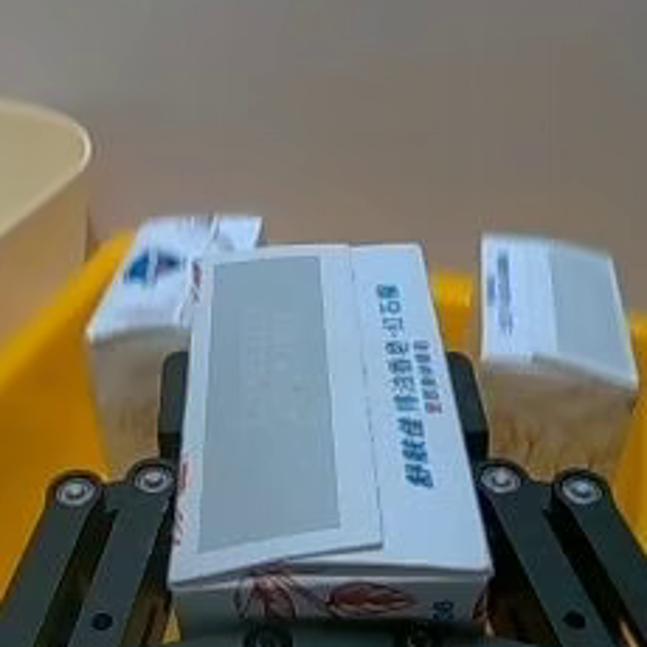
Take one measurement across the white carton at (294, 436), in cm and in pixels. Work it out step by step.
Physical span ≈ 3.5 cm
Edge pixels: (184, 439), (462, 433)
Span in pixels = √((462 − 184)² + (439 − 433)²) = 278 px
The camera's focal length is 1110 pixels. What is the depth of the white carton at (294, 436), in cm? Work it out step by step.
Distance = focal length × physical span ÷ span in pixels = 1110 × 3.5 ÷ 278 = 14.0 cm
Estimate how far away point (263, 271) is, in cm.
16.1
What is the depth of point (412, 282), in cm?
16.2
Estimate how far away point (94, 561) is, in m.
0.14
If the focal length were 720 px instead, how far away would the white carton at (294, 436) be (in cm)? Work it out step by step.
Distance = focal length × physical span ÷ span in pixels = 720 × 3.5 ÷ 278 = 9.1 cm
